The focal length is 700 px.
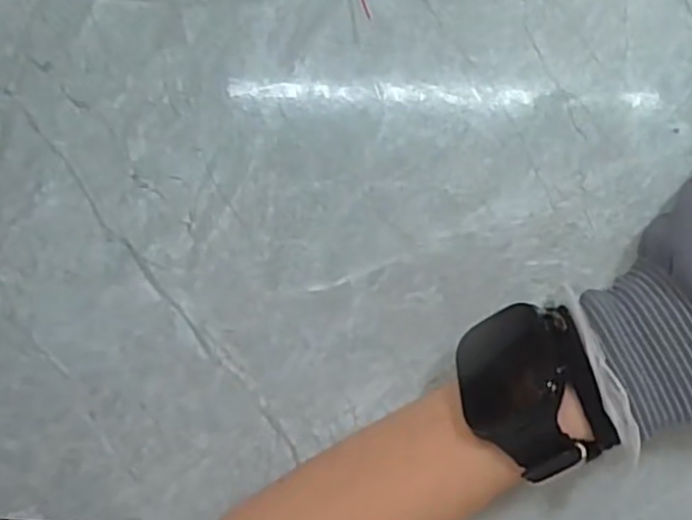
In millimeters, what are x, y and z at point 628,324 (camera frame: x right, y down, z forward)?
(105, 24, 247)

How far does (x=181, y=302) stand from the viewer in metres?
0.344

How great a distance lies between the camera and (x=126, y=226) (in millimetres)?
344

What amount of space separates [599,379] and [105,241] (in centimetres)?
23.0

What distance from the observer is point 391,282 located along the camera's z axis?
0.315 meters

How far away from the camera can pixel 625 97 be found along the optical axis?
0.275 metres

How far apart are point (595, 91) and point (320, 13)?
12.5 cm

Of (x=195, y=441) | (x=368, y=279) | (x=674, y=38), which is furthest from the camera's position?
(x=195, y=441)

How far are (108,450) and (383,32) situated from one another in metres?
0.233

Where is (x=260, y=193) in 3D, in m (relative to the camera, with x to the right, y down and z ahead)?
(-0.035, -0.031, 0.325)

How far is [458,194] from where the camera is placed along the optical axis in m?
0.300

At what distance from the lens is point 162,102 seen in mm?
332

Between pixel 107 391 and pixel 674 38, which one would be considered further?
pixel 107 391

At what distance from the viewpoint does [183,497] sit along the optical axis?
36.0 centimetres

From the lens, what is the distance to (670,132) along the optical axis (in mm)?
272

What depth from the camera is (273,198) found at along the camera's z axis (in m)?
0.324

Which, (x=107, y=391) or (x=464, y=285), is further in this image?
(x=107, y=391)

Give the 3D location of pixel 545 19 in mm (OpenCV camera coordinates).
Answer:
(85, -102, 278)

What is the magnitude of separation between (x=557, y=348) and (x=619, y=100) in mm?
109

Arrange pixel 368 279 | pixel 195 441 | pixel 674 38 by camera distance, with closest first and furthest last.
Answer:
1. pixel 674 38
2. pixel 368 279
3. pixel 195 441

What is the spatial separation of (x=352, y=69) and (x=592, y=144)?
110 millimetres

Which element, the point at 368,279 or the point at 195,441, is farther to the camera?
the point at 195,441

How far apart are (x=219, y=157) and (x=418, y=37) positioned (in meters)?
0.105
